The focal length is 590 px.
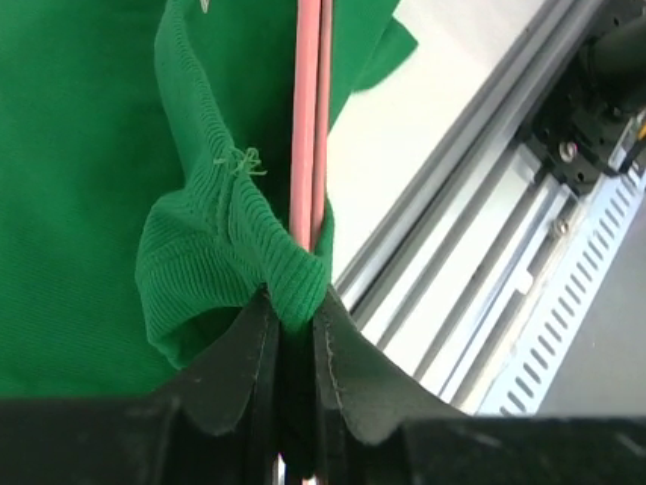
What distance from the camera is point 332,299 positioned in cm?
13.0

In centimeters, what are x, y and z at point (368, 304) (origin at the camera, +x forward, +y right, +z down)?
(33.2, 2.5, 3.4)

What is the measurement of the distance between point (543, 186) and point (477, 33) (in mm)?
115

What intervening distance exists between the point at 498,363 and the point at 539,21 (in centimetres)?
25.5

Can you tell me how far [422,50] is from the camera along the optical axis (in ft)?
1.244

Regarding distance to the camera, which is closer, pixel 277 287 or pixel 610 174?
pixel 277 287

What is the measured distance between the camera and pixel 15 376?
22.3 cm

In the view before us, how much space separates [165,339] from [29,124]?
123mm

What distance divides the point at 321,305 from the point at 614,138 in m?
0.395

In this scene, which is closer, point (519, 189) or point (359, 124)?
point (359, 124)

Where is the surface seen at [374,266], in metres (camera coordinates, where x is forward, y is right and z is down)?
(0.338, 0.029, 0.013)

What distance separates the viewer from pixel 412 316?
1.128 feet

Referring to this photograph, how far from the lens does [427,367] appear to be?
0.343 meters

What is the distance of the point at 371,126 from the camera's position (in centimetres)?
35.0

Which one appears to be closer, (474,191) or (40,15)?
(40,15)

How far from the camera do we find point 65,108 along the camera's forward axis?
23.9 centimetres

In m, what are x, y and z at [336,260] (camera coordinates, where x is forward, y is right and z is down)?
(0.325, 0.007, 0.010)

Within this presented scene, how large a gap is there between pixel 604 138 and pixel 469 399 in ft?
0.729

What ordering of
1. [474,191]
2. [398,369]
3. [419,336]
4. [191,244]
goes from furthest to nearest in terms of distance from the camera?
[474,191] > [419,336] > [191,244] > [398,369]

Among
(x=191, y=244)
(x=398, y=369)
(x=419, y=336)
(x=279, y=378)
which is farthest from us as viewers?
(x=419, y=336)

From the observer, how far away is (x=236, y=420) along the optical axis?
6.8cm

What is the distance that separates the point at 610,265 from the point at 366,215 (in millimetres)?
205

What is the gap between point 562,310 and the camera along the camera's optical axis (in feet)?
1.312
